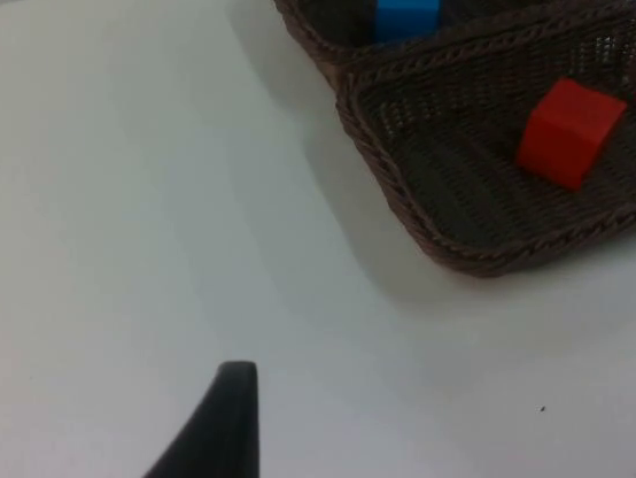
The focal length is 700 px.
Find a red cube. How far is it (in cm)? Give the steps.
Pixel: (571, 124)
Edge pixels: (541, 175), (590, 90)
Span in pixels = √((590 − 541)² + (175 − 90)²) = 98 px
Real span ≈ 6.7 cm
Depth = focal length × real span ÷ span in pixels = 700 × 6.7 ÷ 98 = 47.9 cm
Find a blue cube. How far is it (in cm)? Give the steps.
Pixel: (408, 7)
Edge pixels: (377, 6), (439, 6)
Span in pixels = 439 − 377 = 62 px
Real span ≈ 4.9 cm
Depth = focal length × real span ÷ span in pixels = 700 × 4.9 ÷ 62 = 55.3 cm
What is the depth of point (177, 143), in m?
0.576
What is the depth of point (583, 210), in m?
0.494
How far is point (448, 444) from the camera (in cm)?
40.5
